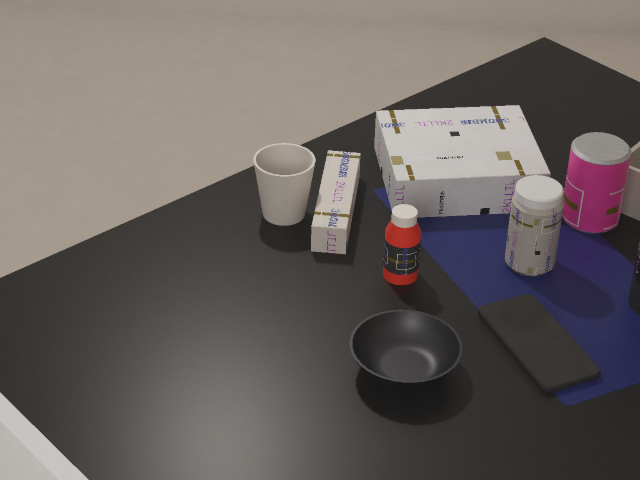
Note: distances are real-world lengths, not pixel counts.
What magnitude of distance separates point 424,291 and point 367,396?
0.657 feet

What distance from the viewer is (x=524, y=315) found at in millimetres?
1583

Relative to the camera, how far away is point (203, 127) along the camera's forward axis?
356.5cm

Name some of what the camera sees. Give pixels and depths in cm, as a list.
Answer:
- box (456, 158): 176.1 cm
- can (596, 182): 168.5 cm

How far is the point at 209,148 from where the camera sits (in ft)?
11.42

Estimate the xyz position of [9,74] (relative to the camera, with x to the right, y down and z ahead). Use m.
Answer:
(-0.855, -0.456, 3.771)

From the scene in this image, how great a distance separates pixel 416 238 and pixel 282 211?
19.8 cm

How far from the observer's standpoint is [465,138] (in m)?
1.80

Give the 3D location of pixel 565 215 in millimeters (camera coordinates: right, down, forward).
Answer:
(312, -31, 1742)

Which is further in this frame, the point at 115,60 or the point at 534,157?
the point at 115,60

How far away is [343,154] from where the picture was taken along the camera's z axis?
5.909ft

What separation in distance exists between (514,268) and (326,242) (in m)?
0.23

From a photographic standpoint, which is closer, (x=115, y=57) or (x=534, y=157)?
(x=534, y=157)

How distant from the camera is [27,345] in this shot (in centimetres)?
153.3

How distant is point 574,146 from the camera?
1696 mm

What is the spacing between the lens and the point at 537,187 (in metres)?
1.61

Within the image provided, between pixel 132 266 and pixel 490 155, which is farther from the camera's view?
pixel 490 155

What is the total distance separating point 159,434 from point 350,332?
26.5cm
